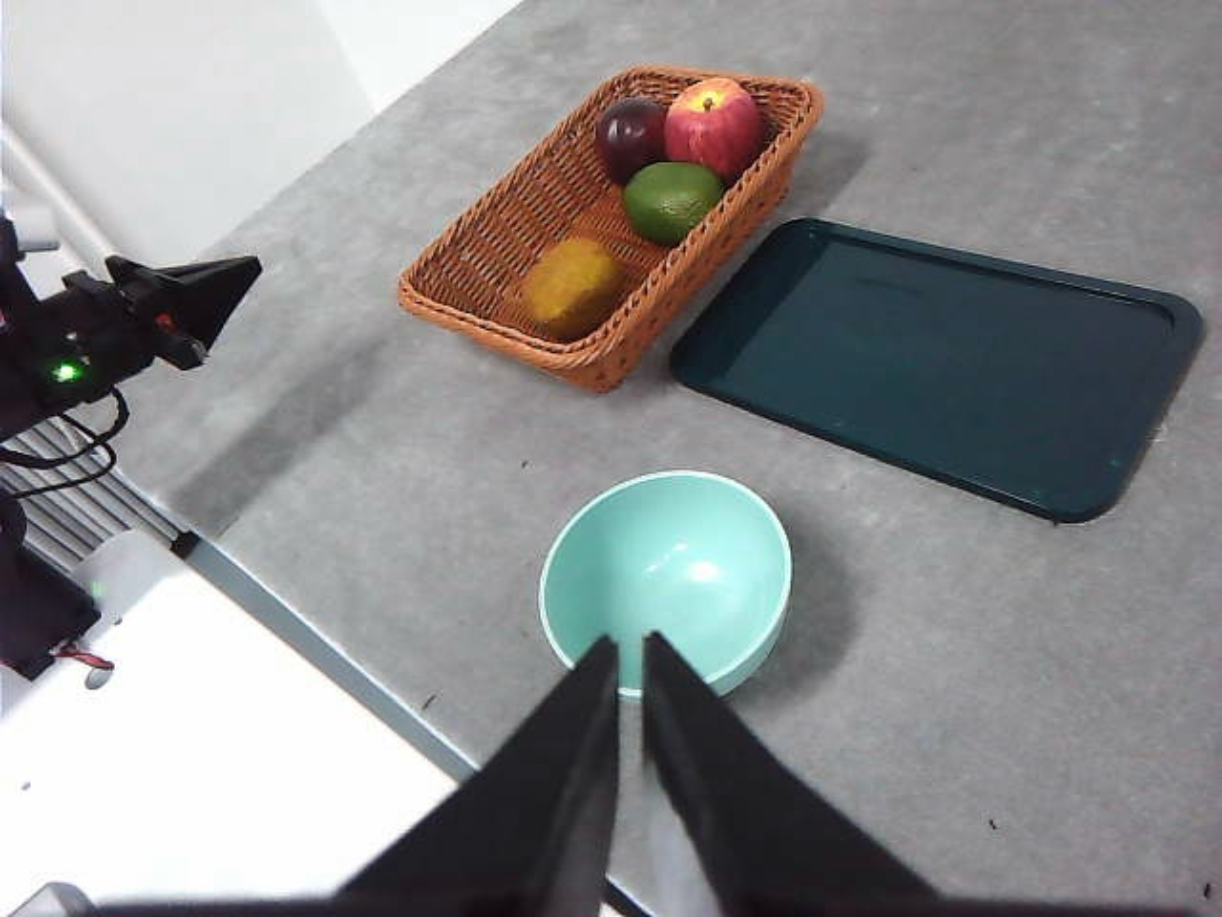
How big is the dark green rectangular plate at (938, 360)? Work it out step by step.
Physical size ≈ 27.4 cm
Edge pixels: (733, 274), (1159, 424)
Size in pixels = √((1159 − 733)² + (424 − 274)²) = 452 px
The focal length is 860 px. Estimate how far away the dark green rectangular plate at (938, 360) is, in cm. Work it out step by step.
Distance = focal length × physical size / size in pixels = 860 × 27.4 / 452 = 52.1 cm
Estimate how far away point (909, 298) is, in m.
0.54
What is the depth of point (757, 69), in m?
0.76
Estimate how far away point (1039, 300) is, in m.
0.51
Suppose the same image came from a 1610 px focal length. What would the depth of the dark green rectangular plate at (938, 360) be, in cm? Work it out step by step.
Distance = focal length × physical size / size in pixels = 1610 × 27.4 / 452 = 97.6 cm
